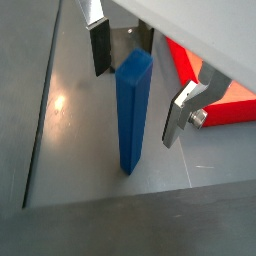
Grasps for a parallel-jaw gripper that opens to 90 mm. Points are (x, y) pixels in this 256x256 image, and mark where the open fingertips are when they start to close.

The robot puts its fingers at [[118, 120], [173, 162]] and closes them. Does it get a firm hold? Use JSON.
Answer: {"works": false, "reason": "slips"}

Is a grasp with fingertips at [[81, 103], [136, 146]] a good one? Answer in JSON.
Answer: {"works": false, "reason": "misses"}

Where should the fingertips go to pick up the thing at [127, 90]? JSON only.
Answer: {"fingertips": [[115, 68], [154, 131]]}

